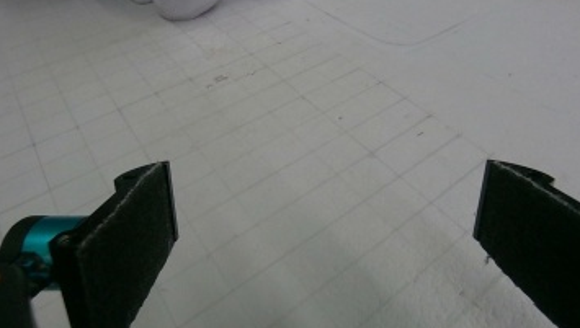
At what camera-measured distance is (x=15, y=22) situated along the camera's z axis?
0.288 m

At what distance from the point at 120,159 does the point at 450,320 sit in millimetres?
169

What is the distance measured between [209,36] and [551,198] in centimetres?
24.5

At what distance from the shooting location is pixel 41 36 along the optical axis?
271mm

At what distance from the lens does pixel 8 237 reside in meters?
0.073

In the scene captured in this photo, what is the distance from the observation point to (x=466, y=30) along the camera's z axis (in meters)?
0.263

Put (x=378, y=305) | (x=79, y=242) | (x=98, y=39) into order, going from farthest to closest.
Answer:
1. (x=98, y=39)
2. (x=378, y=305)
3. (x=79, y=242)

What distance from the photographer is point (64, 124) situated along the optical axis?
0.204m

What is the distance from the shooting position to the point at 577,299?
0.222 ft

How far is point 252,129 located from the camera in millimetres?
197

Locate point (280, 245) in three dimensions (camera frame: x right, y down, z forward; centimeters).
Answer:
(-0.4, 3.5, 15.1)

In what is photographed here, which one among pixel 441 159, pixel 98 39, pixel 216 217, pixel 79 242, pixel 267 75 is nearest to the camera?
pixel 79 242

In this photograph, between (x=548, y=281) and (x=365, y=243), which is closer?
(x=548, y=281)

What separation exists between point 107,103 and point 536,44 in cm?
29.2

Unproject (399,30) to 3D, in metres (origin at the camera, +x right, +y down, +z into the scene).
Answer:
(0.082, -0.100, 0.265)

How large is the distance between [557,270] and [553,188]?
0.017m

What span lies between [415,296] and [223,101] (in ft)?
0.483

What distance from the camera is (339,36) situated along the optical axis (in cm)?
26.0

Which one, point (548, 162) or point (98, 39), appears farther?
point (98, 39)

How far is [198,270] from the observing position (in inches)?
5.68

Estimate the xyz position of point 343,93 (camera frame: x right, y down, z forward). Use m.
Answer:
(0.033, -0.043, 0.217)

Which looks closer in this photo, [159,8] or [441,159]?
[441,159]
